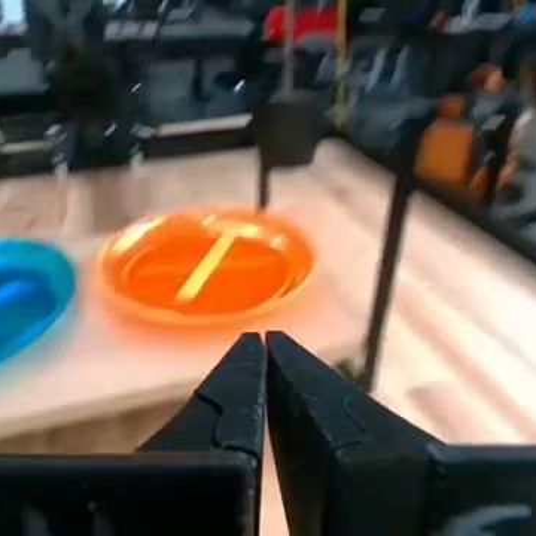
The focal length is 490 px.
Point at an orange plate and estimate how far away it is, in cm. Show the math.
Pixel: (201, 267)
Edges: (100, 274), (314, 260)
Span in the image = √((314 - 100)² + (274 - 260)²) = 214 px
Physical span ≈ 14.8 cm
Depth = focal length · physical span / span in the image = 490 · 14.8 / 214 = 33.9 cm
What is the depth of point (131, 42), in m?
0.491
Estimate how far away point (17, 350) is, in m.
0.279
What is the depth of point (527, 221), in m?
2.299
